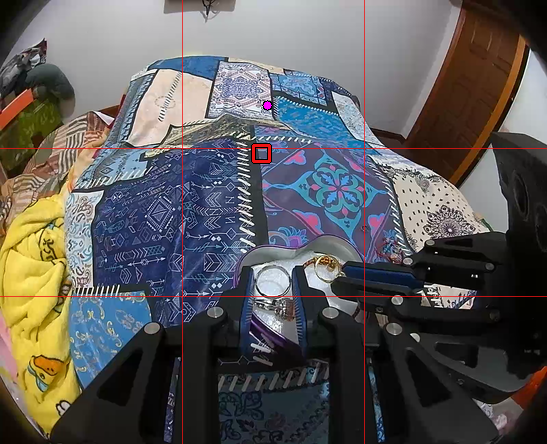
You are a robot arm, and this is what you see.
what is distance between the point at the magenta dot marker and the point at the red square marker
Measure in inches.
13.2
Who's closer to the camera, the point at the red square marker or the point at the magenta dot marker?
point at the red square marker
